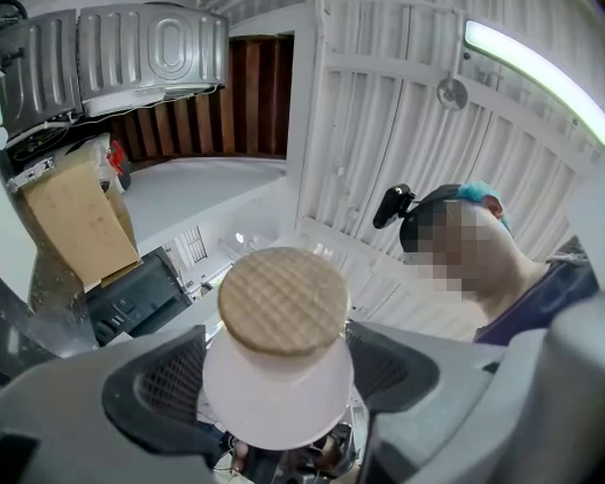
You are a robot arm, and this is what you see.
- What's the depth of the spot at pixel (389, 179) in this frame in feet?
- 4.9 feet
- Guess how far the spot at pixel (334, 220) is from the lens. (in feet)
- 6.8 feet
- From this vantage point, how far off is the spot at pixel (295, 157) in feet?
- 5.3 feet
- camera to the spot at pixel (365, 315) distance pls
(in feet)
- 8.4 feet
